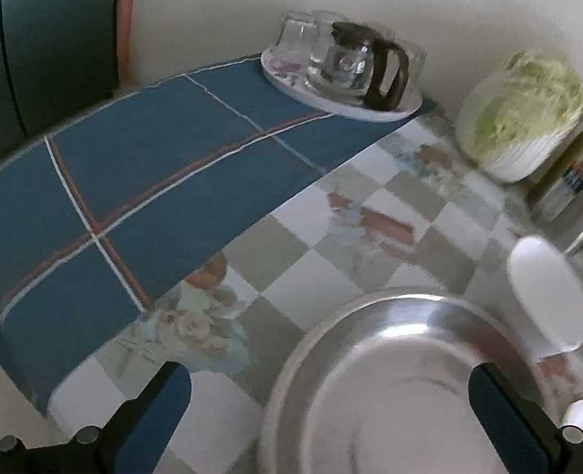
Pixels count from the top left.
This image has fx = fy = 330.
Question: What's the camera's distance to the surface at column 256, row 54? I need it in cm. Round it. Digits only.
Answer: 52

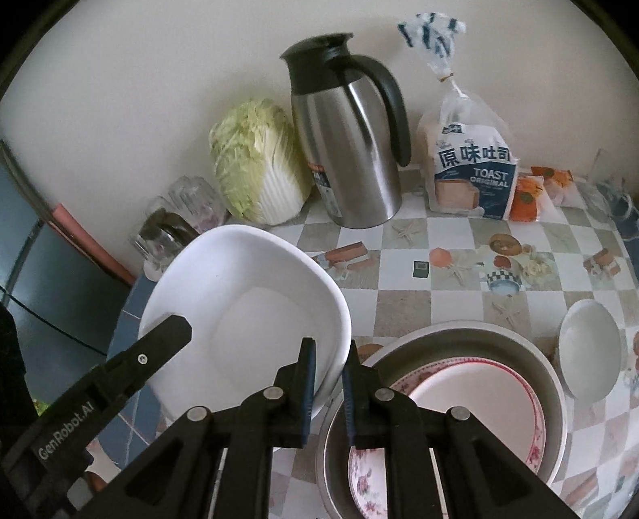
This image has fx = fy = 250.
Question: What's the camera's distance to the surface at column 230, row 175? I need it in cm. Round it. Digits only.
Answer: 33

